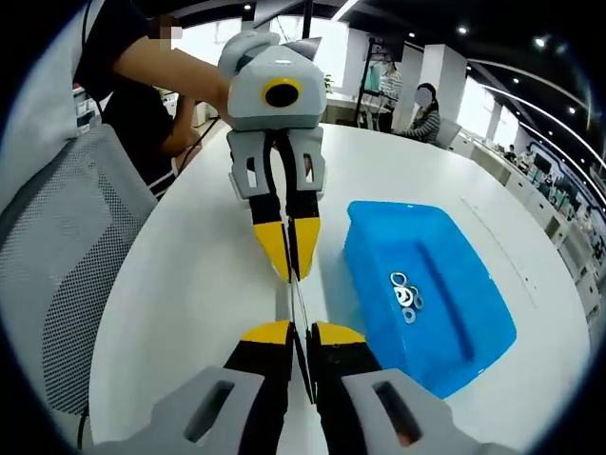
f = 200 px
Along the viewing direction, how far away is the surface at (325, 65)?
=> Around 308.8 cm
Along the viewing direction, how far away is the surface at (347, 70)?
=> Around 314.8 cm
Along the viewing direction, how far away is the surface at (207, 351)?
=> Around 11.3 cm
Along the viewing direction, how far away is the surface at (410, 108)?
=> Around 345.5 cm
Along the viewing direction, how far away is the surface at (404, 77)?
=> Around 304.2 cm
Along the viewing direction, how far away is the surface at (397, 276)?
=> Around 17.6 cm
